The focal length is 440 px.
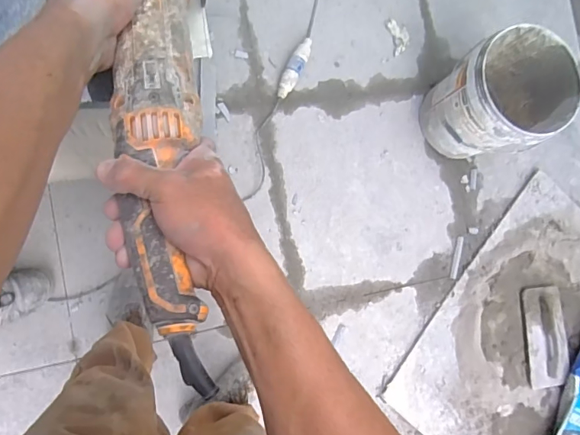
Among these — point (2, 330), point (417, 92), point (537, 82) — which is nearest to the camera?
point (2, 330)

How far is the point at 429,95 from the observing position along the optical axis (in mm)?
1370

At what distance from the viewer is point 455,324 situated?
134.5 centimetres

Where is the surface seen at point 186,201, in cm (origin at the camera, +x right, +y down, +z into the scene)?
(-6.5, -1.0, 27.4)

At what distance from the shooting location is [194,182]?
0.283m

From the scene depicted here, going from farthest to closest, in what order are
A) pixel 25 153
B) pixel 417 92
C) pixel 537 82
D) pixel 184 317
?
pixel 417 92
pixel 537 82
pixel 184 317
pixel 25 153

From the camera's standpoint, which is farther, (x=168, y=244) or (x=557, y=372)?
(x=557, y=372)

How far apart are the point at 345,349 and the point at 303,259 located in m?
0.282

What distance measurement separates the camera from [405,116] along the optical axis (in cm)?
136.3

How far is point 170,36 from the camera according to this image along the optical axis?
32.7cm

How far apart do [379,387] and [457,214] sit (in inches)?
22.59

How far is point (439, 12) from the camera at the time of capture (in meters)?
1.412

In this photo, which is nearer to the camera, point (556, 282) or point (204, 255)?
point (204, 255)

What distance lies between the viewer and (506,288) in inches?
55.64

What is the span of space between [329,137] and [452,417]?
904 millimetres

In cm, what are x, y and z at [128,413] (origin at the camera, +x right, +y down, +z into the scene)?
(-21.9, 26.6, 59.0)

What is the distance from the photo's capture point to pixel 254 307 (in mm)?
279

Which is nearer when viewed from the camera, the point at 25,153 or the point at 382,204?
the point at 25,153

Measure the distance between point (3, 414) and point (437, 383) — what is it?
3.812ft

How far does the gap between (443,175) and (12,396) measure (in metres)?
1.318

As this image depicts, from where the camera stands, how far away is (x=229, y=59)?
119.9 centimetres

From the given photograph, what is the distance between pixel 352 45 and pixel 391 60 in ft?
0.431

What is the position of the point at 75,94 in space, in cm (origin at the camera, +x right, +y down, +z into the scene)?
(-13.6, -7.8, 27.4)
